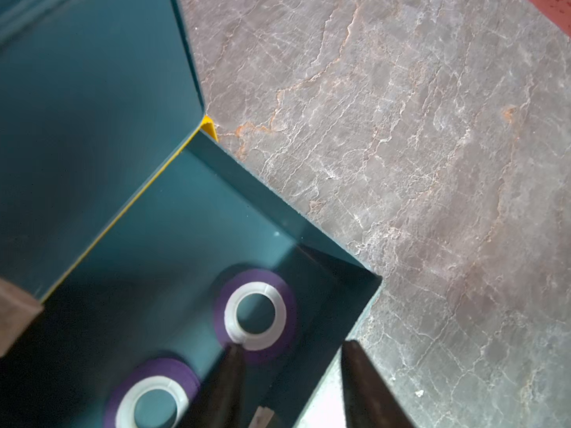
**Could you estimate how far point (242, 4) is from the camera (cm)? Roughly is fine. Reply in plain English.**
Point (242, 4) sits 24 cm from the camera.

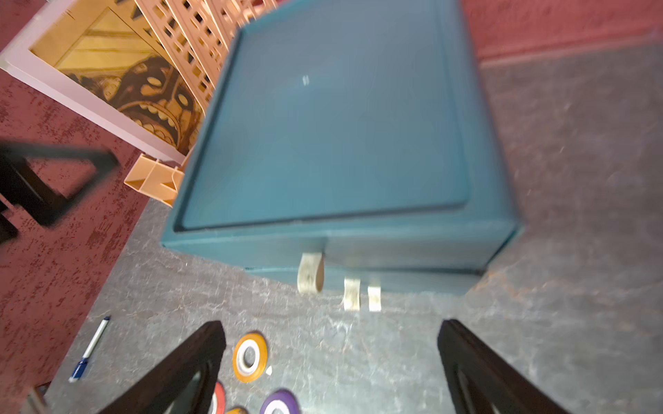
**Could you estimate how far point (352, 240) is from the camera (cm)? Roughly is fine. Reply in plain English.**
Point (352, 240) sits 11 cm from the camera.

